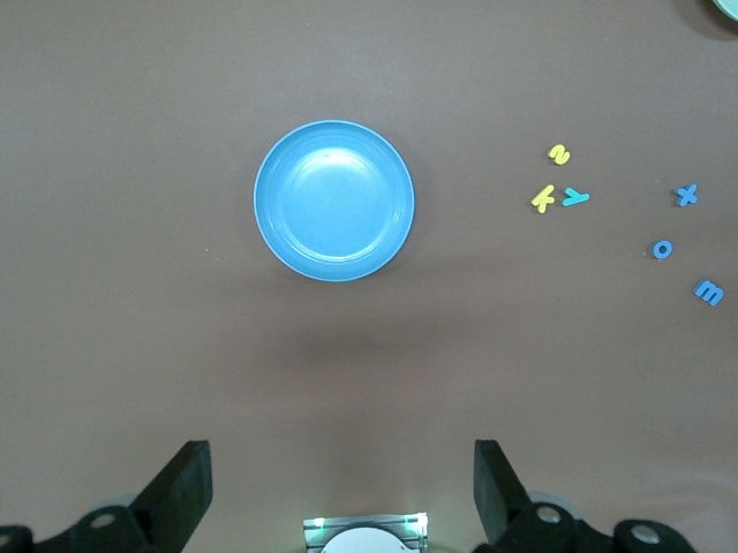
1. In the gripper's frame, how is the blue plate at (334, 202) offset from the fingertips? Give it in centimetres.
Left by 3.8cm, then up by 12.7cm, then forward by 41.8cm
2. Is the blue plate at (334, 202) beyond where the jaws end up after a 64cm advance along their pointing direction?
No
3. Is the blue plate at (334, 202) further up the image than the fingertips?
Yes
